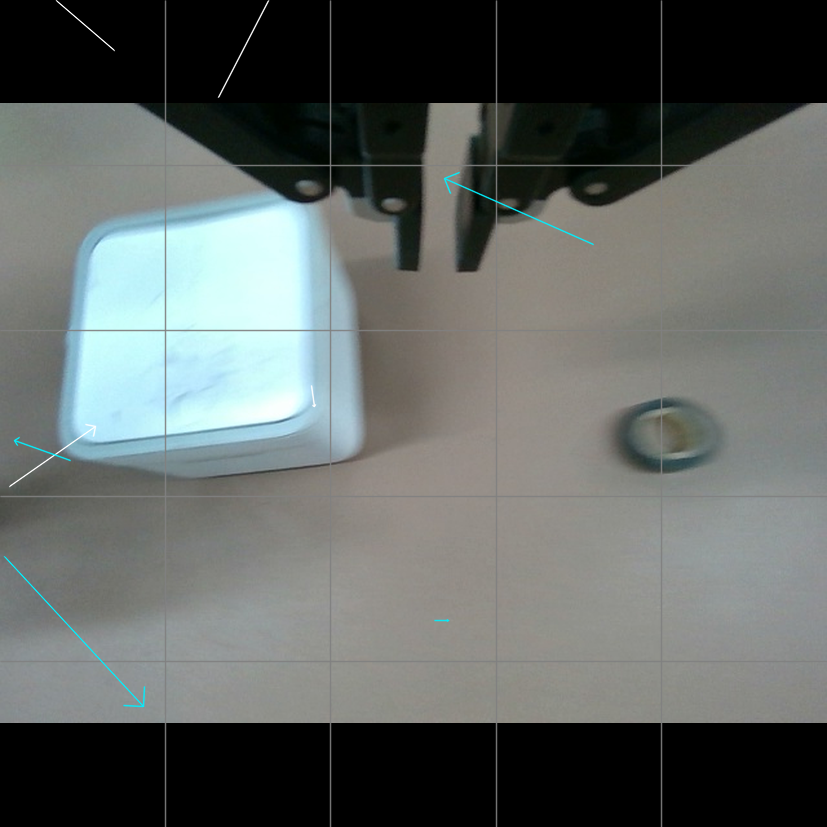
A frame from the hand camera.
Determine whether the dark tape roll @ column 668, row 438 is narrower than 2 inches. no
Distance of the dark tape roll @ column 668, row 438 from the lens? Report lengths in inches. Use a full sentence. The dark tape roll @ column 668, row 438 appears at a camera distance of 13.4 inches.
